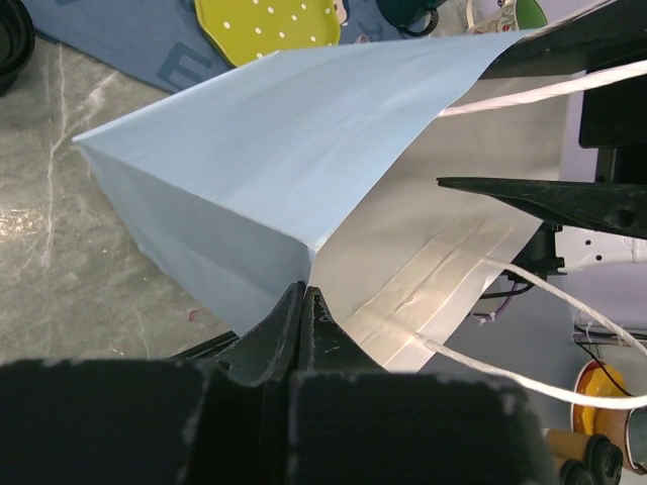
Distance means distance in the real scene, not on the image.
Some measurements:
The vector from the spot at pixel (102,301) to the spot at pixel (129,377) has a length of 15.0 inches.
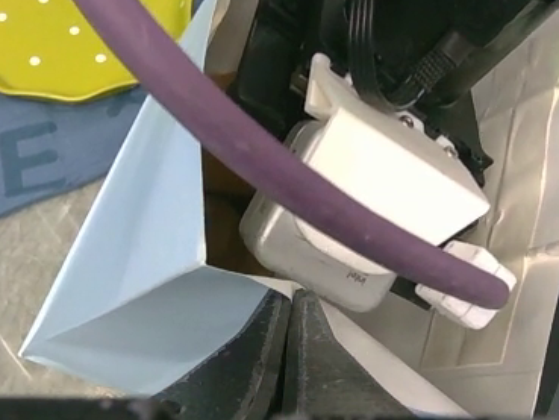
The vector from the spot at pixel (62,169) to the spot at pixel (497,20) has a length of 13.5 inches.
